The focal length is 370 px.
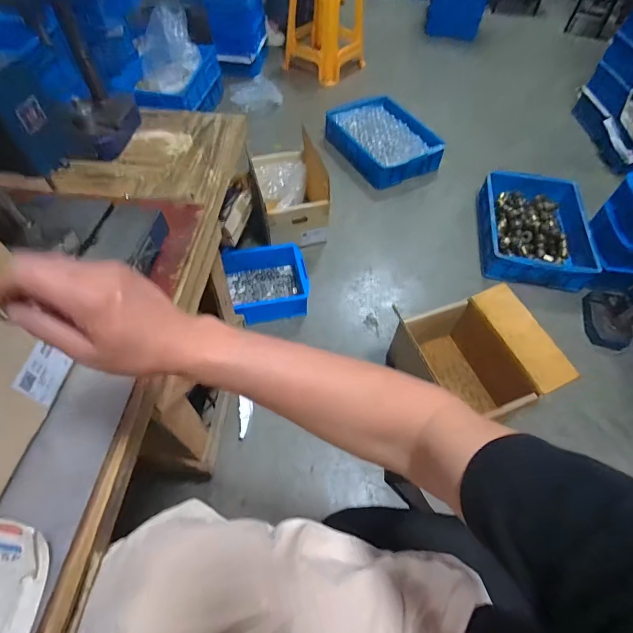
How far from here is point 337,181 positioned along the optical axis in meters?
1.495

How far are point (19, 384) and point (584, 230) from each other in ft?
5.773

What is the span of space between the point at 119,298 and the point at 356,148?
1.563 m

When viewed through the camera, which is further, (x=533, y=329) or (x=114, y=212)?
(x=533, y=329)

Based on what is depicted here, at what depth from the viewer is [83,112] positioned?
74.4 cm

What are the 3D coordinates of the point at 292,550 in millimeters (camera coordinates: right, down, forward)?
(-25, 238, 378)

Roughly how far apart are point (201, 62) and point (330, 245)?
108.6cm

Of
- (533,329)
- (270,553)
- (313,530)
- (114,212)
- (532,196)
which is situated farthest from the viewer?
(532,196)

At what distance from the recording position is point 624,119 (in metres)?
1.623

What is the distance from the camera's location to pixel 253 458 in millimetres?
1003

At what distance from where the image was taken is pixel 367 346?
1.221 metres

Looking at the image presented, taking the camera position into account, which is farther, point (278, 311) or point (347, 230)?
point (347, 230)

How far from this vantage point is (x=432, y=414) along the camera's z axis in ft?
1.003

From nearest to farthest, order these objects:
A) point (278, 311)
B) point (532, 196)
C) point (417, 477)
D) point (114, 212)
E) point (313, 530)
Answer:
point (417, 477) → point (313, 530) → point (114, 212) → point (278, 311) → point (532, 196)

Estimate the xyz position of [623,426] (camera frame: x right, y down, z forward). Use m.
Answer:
(0.896, 0.322, 1.087)

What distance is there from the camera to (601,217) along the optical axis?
4.349 feet

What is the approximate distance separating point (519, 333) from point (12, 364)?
108.2 centimetres

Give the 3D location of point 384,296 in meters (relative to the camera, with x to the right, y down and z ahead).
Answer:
(0.243, -0.070, 1.331)

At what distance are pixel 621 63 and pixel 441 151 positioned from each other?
1.001 metres

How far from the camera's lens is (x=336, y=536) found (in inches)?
17.94

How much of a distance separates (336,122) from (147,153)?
47.55 inches

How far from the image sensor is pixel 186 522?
0.377 m
